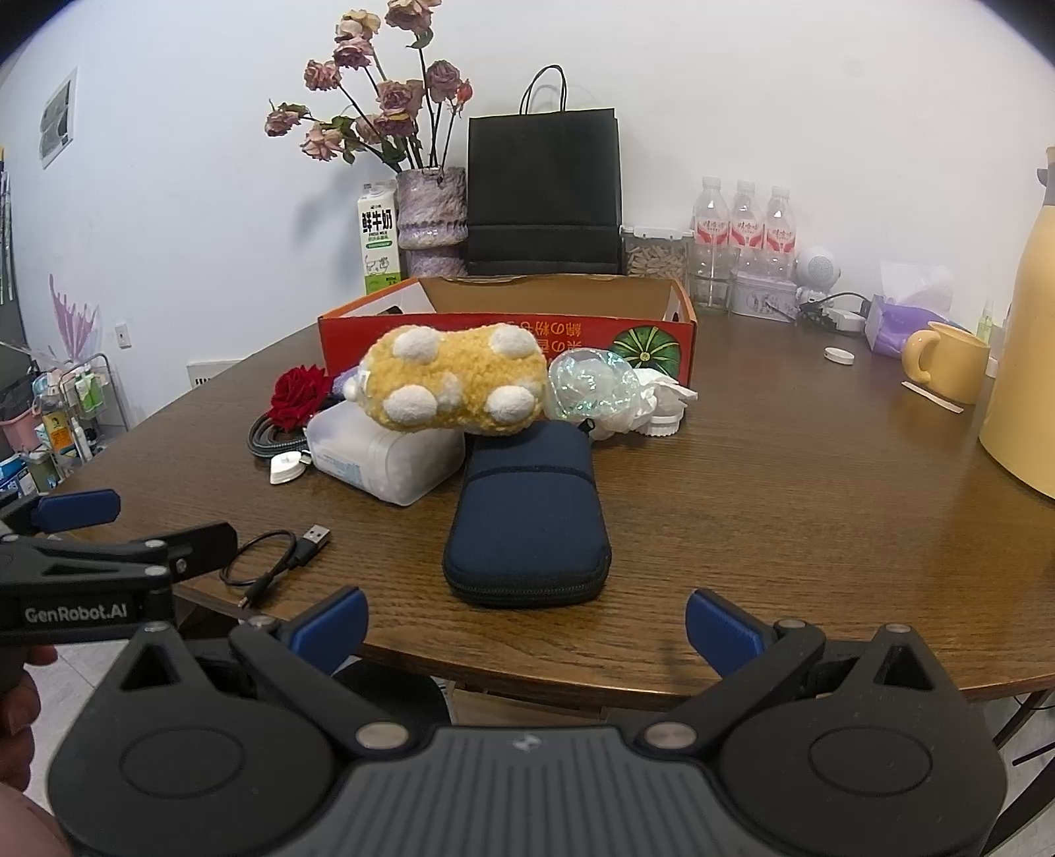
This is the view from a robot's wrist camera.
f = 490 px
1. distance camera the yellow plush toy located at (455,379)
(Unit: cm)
The depth is 24.0 centimeters.
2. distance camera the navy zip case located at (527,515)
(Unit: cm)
The depth is 22.5 centimeters.
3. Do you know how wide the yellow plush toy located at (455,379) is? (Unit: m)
Approximately 0.051 meters.
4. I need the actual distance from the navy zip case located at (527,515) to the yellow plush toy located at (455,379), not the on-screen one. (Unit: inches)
3.0 inches
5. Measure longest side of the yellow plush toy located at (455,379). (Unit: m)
It measures roughly 0.097 meters.
